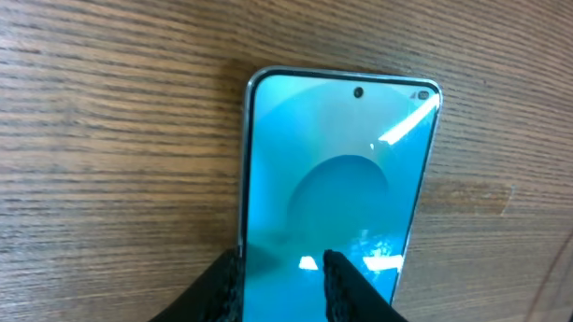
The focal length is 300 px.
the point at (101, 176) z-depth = 3.3 inches.
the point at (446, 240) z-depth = 5.8 inches.
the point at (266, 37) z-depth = 3.5 inches.
